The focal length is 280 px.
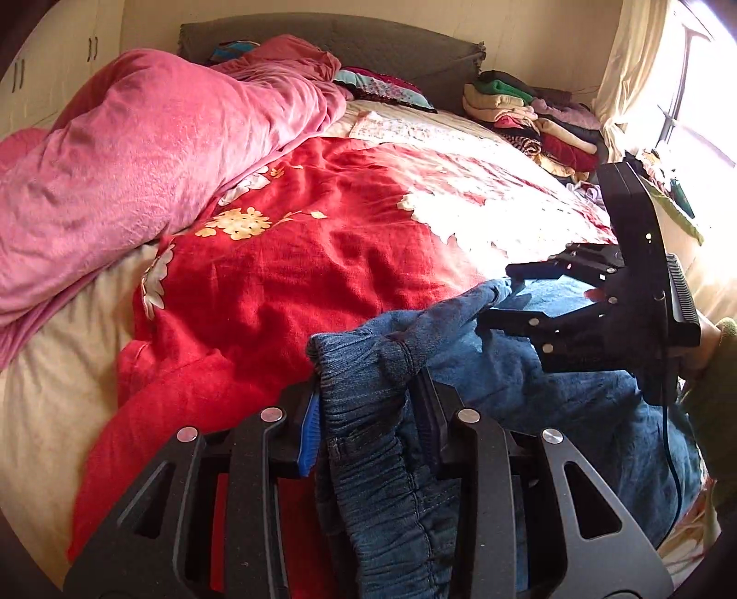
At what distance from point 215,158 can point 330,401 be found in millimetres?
290

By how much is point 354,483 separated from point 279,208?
273 mm

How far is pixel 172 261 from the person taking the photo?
17.7 cm

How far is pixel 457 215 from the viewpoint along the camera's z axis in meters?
0.31

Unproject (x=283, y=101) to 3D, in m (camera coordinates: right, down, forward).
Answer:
(-0.159, -0.361, 0.427)

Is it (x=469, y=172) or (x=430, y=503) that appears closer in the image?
(x=430, y=503)

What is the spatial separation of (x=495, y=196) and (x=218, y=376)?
46.6cm

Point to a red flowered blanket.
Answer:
(300, 258)

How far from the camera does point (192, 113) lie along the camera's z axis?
194mm

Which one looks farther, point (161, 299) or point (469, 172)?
point (469, 172)

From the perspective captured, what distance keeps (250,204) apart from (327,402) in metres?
0.27

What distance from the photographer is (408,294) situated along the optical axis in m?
0.21

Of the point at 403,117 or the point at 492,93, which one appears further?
the point at 492,93

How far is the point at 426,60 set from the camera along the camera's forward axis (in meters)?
1.38

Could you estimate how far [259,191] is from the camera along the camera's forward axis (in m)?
0.32

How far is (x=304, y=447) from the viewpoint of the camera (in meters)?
0.07

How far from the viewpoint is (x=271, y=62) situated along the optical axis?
0.83m

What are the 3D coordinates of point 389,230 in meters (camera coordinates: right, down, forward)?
(0.019, -0.056, 0.245)

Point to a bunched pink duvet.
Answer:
(138, 157)

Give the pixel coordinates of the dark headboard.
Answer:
(369, 46)
